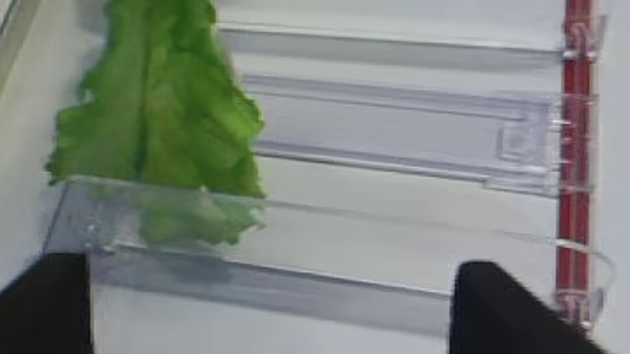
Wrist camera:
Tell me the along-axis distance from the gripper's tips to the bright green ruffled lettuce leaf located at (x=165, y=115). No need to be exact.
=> 16 centimeters ahead.
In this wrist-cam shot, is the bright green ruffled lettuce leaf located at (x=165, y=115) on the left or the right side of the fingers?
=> It's left for the bright green ruffled lettuce leaf located at (x=165, y=115).
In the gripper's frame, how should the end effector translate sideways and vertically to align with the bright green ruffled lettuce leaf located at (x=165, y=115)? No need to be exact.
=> The in-plane displacement from the gripper axis to the bright green ruffled lettuce leaf located at (x=165, y=115) amounts to 4 centimeters to the left and 3 centimeters down.
